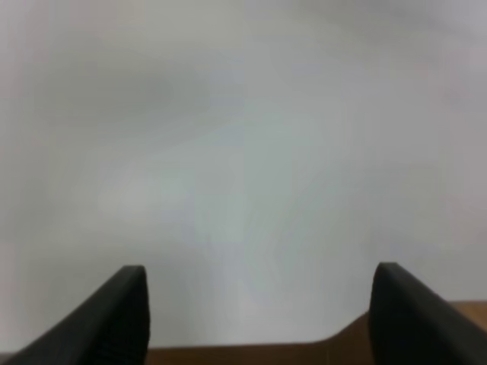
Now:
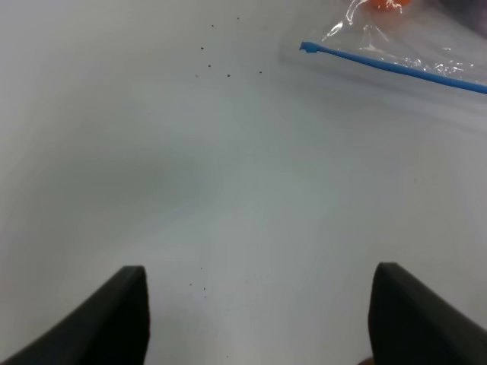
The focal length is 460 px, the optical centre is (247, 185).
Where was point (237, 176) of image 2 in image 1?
[245, 99]
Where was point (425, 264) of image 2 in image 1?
[450, 202]
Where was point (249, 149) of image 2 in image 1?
[259, 66]
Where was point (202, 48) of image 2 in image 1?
out of view
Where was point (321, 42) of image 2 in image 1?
out of view
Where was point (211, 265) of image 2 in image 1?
[215, 200]
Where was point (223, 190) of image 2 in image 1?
[229, 115]
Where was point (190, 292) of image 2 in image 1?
[192, 228]
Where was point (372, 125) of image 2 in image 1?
[403, 38]
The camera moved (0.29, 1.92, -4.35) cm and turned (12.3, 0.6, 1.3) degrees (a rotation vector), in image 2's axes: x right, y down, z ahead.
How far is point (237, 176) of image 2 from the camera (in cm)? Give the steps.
Match in image 1: (245, 99)
Lens distortion: small
Without the rotation = (245, 99) rotated by (-12.3, -0.6, -1.3) degrees = (239, 199)
Shift in y = 199 - 176 = 23 px
Pixels from centre = 199 - 185 = 14 px
Depth = (focal length * move down - pixels from centre * move ahead) / shift = (460 * 1.92 - 14 * (-4.35)) / 23 = (883.2 - (-60.9)) / 23 = 944.1 / 23 = 41.0 cm
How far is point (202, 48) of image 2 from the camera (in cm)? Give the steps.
Match in image 1: out of view, so can't triangulate
Depth ~ 49.1 cm
